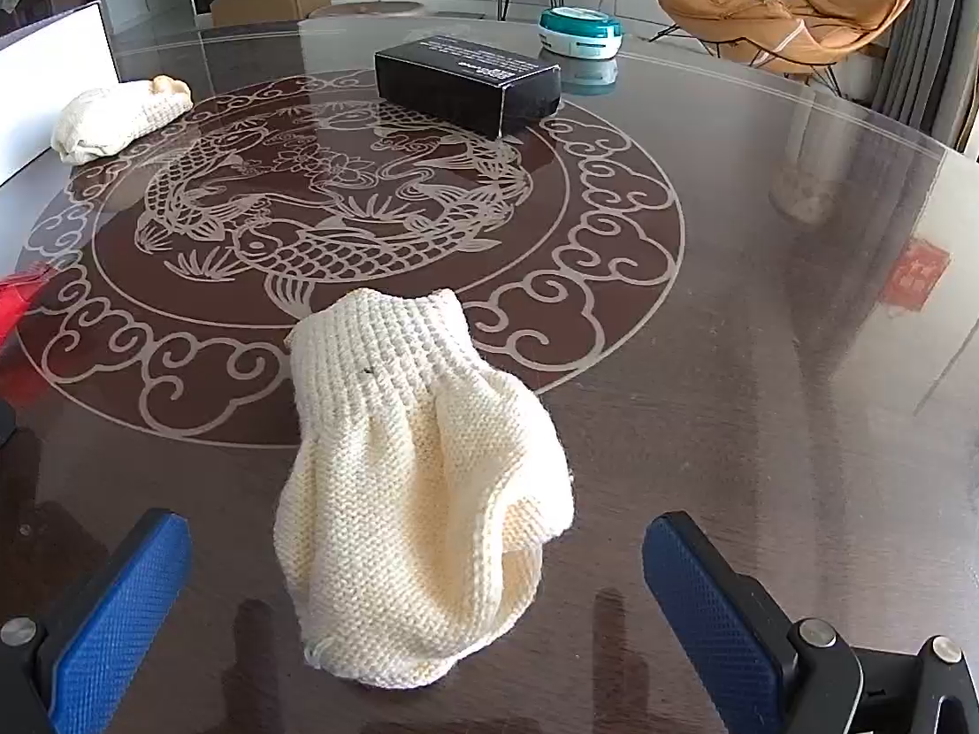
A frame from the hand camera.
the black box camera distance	26.1 centimeters
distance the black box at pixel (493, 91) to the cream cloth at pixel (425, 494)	23.3 centimeters
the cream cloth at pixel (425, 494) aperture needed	5.8 centimeters
